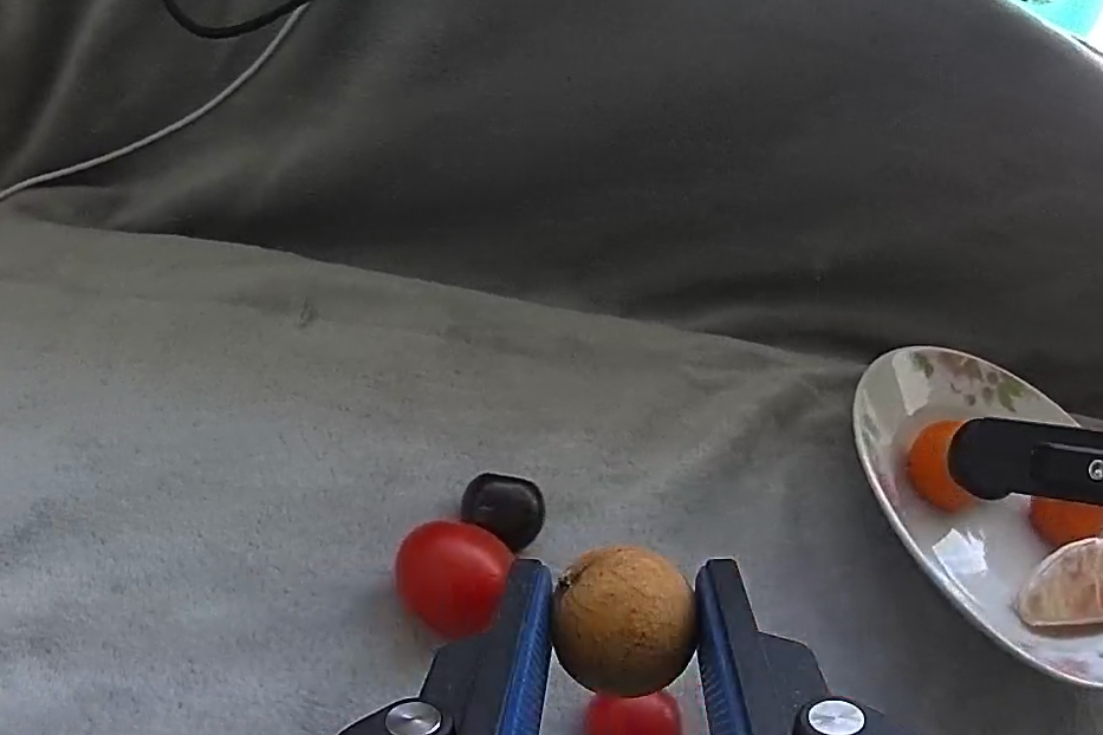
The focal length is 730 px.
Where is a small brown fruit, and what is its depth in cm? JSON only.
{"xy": [622, 603], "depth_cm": 11.0}
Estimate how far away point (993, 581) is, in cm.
26.3
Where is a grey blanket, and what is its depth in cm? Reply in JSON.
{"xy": [63, 507], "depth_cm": 16.3}
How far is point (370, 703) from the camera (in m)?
0.16
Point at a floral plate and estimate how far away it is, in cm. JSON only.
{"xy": [983, 550], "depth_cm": 27.5}
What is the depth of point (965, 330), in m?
0.38
